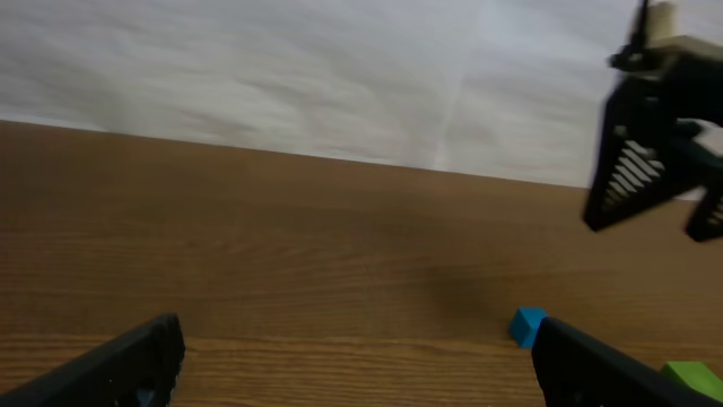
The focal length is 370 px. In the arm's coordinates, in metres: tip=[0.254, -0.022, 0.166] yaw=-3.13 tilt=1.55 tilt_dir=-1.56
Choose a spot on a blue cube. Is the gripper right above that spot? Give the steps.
Blue cube: at (528, 317)
Spot straight below the gripper: below the picture
Gap right in the picture ≈ 0.182 m
Gap up in the picture ≈ 0.196 m
Picture right, in the arm's axes = (cos(yaw), sin(yaw)) = (cos(-3.13), sin(-3.13)) = (-1.000, -0.012)
Picture up, in the arm's axes = (-sin(yaw), cos(yaw)) = (0.012, -1.000)
Move = gap right · picture right + gap up · picture up = 0.182 · (-1.000, -0.012) + 0.196 · (0.012, -1.000) = (-0.180, -0.198) m
Goal = tip + move = (0.254, -0.022) + (-0.180, -0.198) = (0.074, -0.220) m
Distance to move = √((-0.180)² + (-0.198)²) = 0.268 m
Lined up (within 0.02 m)? 0.268 ≥ 0.02, so no
